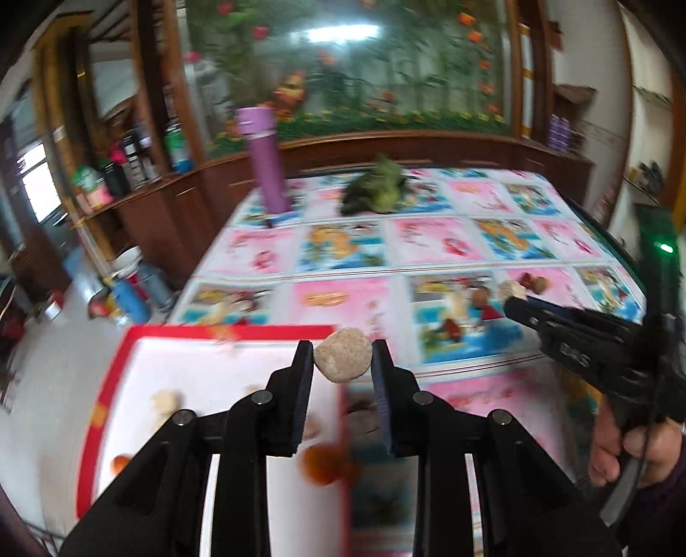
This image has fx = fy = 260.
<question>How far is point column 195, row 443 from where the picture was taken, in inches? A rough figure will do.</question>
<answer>2 inches.</answer>
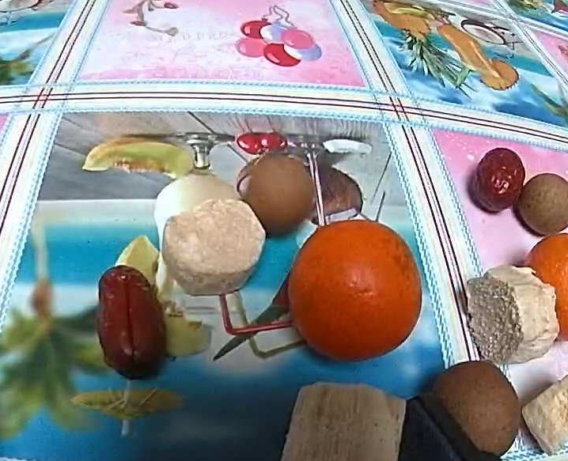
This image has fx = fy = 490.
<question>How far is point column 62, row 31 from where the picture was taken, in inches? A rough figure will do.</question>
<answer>8 inches.</answer>
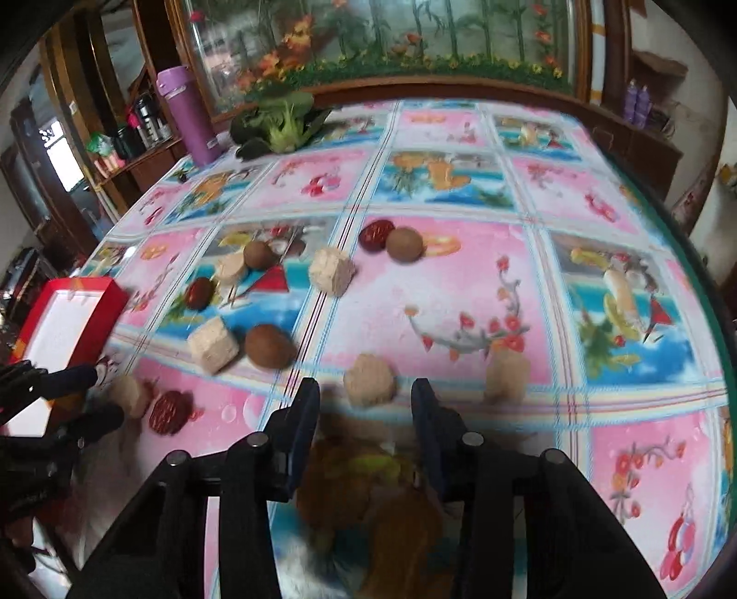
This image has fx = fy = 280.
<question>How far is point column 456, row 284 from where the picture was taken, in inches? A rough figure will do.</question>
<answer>6 inches.</answer>
